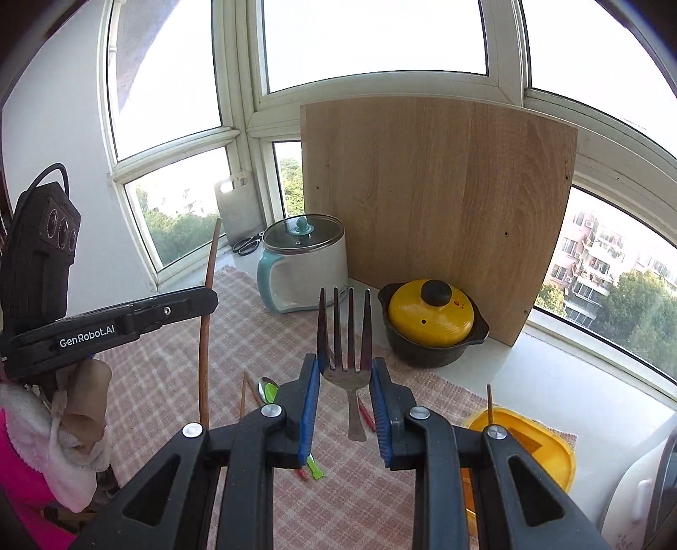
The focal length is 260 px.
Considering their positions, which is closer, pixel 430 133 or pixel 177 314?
pixel 177 314

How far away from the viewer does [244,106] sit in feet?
1.990

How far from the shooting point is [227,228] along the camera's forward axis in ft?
2.548

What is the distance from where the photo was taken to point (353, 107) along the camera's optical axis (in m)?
0.412

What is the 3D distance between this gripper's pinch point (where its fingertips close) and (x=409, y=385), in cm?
30.6

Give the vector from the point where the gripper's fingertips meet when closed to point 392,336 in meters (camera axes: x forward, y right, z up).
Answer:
(0.279, 0.081, -0.031)

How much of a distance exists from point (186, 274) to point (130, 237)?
0.227 meters

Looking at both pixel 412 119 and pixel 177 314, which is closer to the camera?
pixel 177 314

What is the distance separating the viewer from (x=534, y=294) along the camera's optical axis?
0.361 metres

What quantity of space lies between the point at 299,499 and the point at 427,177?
53.2cm

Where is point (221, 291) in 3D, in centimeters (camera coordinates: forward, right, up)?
(62.7, -31.0, 0.7)

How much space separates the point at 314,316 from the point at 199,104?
736 mm

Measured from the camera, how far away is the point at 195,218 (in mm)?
728

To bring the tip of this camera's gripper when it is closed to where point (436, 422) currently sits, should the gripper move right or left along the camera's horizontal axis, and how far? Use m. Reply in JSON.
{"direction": "right", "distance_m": 0.030}

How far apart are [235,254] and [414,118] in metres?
0.656

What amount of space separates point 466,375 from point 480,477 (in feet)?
1.283

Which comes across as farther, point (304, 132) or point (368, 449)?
point (304, 132)

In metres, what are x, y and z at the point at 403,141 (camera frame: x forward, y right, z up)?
(0.393, 0.110, 0.269)

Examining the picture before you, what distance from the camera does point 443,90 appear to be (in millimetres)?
313

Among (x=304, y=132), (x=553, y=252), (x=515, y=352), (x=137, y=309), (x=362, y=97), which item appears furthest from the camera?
(x=304, y=132)

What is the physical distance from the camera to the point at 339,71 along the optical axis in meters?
0.423

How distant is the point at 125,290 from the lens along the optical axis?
1.823 ft

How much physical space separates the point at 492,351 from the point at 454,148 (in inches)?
14.58

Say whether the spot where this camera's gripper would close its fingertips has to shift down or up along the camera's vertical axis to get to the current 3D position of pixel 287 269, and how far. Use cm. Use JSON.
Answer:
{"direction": "up", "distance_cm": 8.2}

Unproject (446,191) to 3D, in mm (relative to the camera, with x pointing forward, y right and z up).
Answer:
(392, 178, 174)

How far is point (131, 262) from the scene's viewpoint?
545 mm

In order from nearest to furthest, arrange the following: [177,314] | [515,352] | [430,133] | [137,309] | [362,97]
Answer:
[137,309], [177,314], [430,133], [362,97], [515,352]
